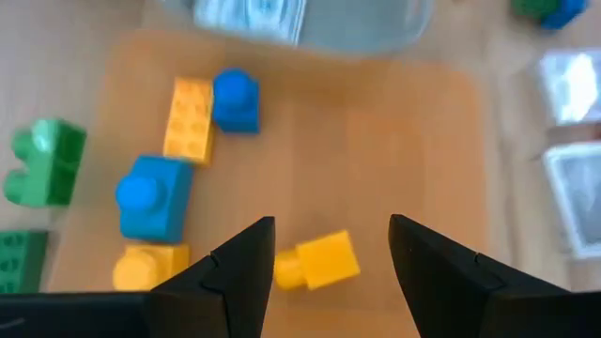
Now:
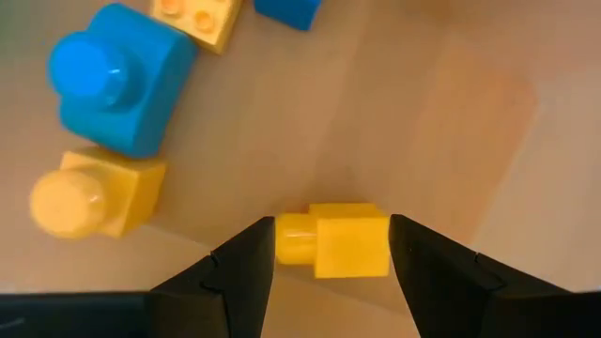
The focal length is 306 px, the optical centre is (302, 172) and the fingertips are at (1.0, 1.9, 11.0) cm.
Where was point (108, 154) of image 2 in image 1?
[151, 243]
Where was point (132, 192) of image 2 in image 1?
[171, 262]
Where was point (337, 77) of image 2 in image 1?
[287, 155]
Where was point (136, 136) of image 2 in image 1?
[167, 226]
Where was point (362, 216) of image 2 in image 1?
[329, 236]
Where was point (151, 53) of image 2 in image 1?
[168, 176]
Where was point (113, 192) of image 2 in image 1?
[159, 263]
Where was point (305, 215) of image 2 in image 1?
[292, 250]
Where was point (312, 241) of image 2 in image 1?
[299, 263]
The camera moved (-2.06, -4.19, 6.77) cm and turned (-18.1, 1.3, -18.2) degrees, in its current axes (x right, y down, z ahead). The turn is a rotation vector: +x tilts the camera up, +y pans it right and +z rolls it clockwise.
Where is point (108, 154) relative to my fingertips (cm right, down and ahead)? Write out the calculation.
In image 1: (151, 243)
Lens distortion: small
Without the rotation = (151, 243) rotated by (18.1, -1.3, 18.2) degrees = (143, 94)
Parallax in y = 94 − 154 = -60 px
Pixels from centre = 94 − 172 = -78 px
Depth = (focal length × move down − pixels from centre × move ahead) ÷ parallax = (306 × (-4.19) − (-78) × 6.77) ÷ (-60) = (-1282.14 − (-528.06)) ÷ (-60) = -754.08 ÷ (-60) = 12.6 cm
Right of the camera ≈ -8.2 cm
Down from the camera ≈ -0.7 cm
Offset = (right, down, depth) − fingertips = (-8.2, -0.7, 12.6) − (1.0, 1.9, 11.0) = (-9.2, -2.6, 1.6) cm
If I closed now, would that point be between the fingertips? no
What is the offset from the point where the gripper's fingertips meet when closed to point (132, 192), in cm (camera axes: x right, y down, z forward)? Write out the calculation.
In image 1: (171, 262)
Lens distortion: small
Without the rotation = (171, 262) rotated by (18.1, -1.3, 18.2) degrees = (159, 119)
Parallax in y = 119 − 192 = -73 px
Pixels from centre = 119 − 172 = -53 px
Depth = (focal length × move down − pixels from centre × move ahead) ÷ parallax = (306 × (-4.19) − (-53) × 6.77) ÷ (-73) = (-1282.14 − (-358.81)) ÷ (-73) = -923.33 ÷ (-73) = 12.6 cm
Right of the camera = (x − centre x) × depth ÷ focal length = (132 − 302) × 12.6 ÷ 306 = -7.0 cm
Down from the camera = (y − centre y) × depth ÷ focal length = (192 − 172) × 12.6 ÷ 306 = 0.8 cm
Offset = (right, down, depth) − fingertips = (-7.0, 0.8, 12.6) − (1.0, 1.9, 11.0) = (-8.0, -1.1, 1.6) cm
If I closed now, would that point be between the fingertips? no
